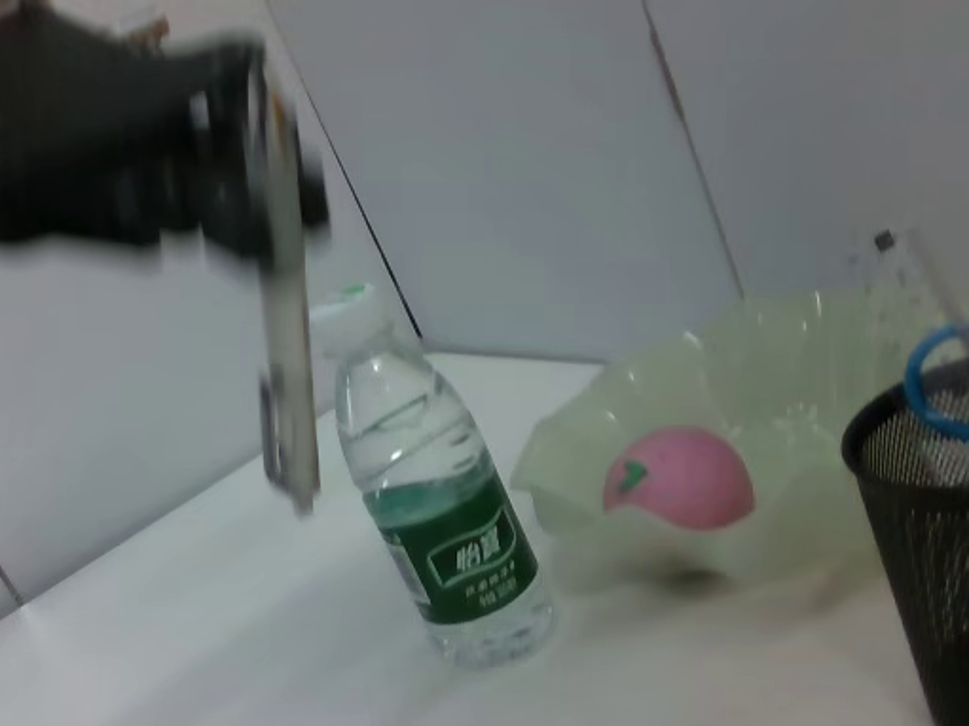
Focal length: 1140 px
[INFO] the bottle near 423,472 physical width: 59 millimeters
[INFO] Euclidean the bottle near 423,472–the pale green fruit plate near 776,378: 222 millimeters
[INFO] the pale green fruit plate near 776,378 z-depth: 598 millimeters
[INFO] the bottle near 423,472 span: 182 millimeters
